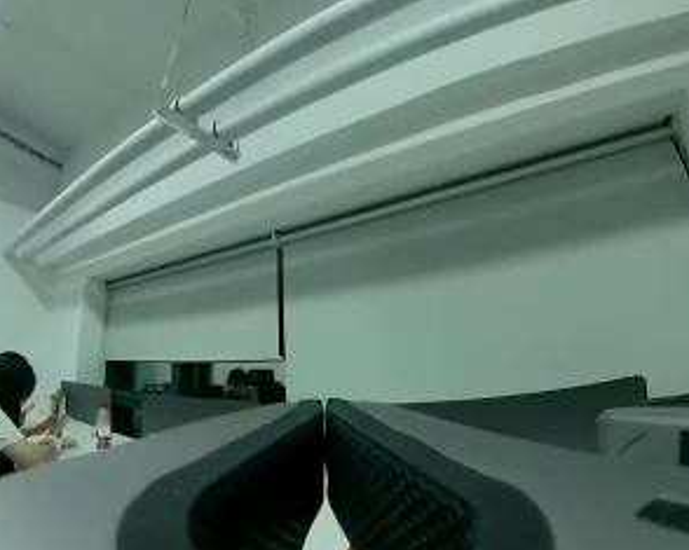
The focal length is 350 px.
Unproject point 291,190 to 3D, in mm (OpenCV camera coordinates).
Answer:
(-242, -387, 1580)

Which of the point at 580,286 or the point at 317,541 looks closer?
the point at 317,541

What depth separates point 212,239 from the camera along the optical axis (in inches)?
74.56

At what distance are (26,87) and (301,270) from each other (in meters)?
3.013

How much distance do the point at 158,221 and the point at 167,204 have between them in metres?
0.226

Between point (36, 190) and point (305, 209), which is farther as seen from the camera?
point (36, 190)

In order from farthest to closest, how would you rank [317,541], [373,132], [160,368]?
1. [160,368]
2. [373,132]
3. [317,541]

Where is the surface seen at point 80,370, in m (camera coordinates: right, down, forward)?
(-1.992, 0.800, 2.306)

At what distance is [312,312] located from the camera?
1.660 meters

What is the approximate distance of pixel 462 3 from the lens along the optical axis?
47.20 inches

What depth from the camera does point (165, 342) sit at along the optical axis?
2138mm

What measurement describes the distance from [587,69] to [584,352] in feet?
3.333

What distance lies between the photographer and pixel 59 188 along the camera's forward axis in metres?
2.928

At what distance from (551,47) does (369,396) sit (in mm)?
1506

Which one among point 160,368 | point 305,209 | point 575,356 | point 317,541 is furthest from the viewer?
point 160,368

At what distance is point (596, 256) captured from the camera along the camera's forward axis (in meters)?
1.138

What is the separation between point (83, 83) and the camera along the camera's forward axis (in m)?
2.212

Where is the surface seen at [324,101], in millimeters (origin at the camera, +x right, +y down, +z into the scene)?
(-82, -770, 1449)

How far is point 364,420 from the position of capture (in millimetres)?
101

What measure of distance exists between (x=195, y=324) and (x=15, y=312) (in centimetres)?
210.3

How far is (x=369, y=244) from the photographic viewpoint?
1.584 m

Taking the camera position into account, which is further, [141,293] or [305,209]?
[141,293]

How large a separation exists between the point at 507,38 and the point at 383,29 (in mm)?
562
